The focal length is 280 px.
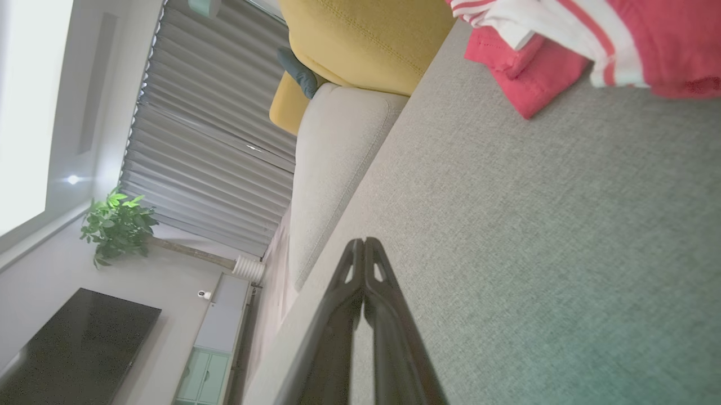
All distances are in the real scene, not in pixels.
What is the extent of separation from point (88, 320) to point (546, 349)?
325.7cm

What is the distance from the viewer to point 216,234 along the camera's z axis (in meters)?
3.938

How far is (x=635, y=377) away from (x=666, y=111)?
10.7 centimetres

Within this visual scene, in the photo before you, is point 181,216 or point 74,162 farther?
point 181,216

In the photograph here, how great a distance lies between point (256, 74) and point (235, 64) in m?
0.242

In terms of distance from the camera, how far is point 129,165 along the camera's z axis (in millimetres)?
3352

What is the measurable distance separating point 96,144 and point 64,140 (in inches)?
19.44

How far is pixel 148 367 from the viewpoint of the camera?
7.252 ft

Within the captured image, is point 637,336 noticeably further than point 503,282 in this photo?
No

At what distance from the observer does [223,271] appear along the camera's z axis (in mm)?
3422

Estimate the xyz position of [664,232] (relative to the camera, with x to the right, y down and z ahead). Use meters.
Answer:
(0.113, 0.003, 0.098)

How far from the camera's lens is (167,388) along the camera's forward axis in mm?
2146

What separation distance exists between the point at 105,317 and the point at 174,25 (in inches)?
119.17

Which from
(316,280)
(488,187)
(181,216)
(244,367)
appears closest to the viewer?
(488,187)

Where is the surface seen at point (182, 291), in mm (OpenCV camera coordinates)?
(-1936, 720, 2968)

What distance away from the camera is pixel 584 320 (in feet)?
0.365

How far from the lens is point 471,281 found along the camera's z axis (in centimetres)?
16.2

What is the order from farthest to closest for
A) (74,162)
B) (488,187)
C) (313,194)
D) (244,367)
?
(74,162)
(244,367)
(313,194)
(488,187)

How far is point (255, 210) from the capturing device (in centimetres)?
389.9

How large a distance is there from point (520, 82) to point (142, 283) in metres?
3.619

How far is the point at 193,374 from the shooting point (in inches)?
84.40

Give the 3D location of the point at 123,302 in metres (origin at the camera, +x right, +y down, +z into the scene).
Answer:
(-2.195, 0.719, 2.496)

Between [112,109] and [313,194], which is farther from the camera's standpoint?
[112,109]
